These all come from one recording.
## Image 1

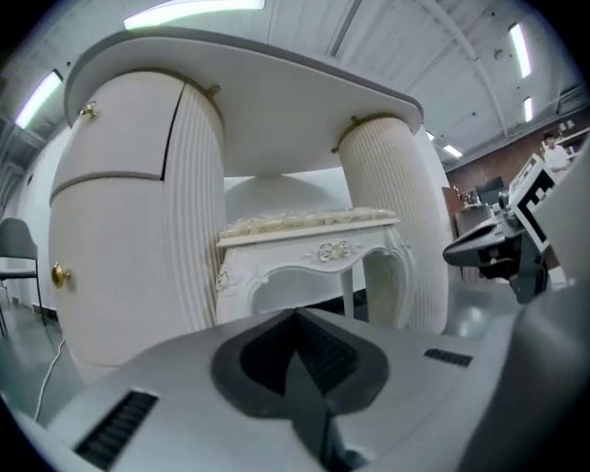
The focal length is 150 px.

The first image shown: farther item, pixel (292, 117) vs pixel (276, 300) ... Pixel (276, 300)
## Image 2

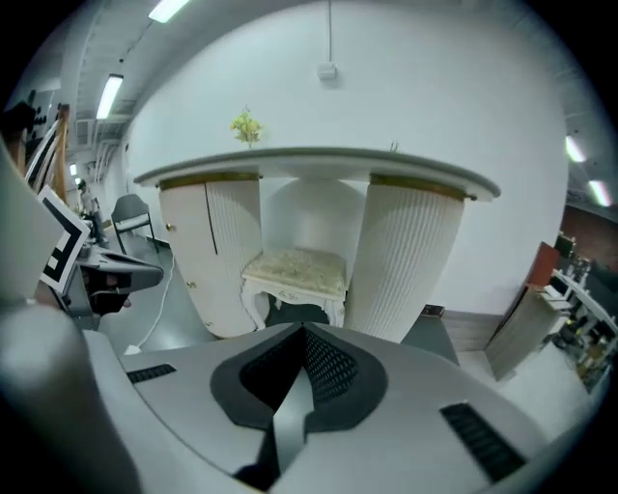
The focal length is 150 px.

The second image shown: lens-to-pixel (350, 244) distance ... 37.6 inches
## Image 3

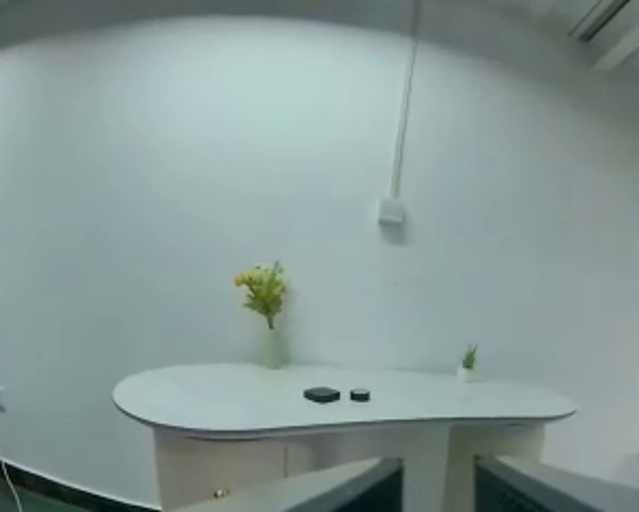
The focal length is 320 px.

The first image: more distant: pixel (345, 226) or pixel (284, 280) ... Pixel (284, 280)
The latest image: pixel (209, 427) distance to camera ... 21.1 inches
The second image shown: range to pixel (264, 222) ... 40.5 inches
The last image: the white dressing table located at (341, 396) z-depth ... 29.6 inches
